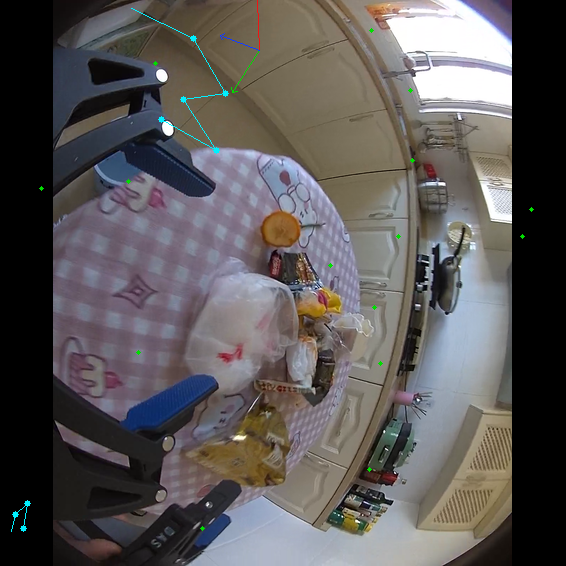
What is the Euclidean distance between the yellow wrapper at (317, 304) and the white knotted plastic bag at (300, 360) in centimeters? ~6.9 centimeters
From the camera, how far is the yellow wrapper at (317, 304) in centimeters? ~24.2 centimeters
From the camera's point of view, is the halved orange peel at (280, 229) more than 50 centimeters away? No
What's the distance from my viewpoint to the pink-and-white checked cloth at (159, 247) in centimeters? ~15.0 centimeters
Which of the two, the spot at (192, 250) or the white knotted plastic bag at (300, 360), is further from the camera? The white knotted plastic bag at (300, 360)
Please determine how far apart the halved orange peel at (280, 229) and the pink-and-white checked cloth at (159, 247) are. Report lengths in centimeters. ~12.6 centimeters
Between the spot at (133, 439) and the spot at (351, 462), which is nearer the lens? The spot at (133, 439)
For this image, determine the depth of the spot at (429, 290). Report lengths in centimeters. ~88.5 centimeters
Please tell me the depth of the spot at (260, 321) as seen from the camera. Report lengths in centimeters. ~18.0 centimeters
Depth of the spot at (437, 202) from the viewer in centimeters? ~118.4 centimeters
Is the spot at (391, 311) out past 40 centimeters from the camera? Yes
